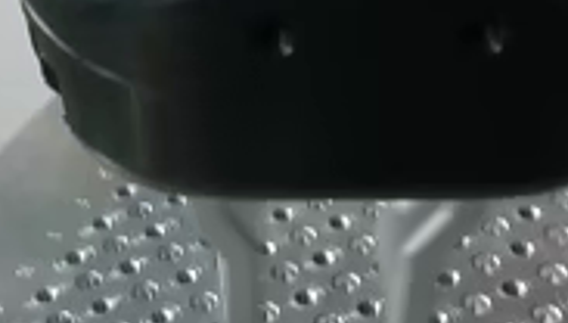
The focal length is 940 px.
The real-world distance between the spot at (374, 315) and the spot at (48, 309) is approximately 101 mm.
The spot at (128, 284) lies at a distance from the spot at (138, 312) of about 14 mm.
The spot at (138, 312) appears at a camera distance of 287 mm.
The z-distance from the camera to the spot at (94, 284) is 304 mm.
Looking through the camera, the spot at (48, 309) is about 290 mm away.
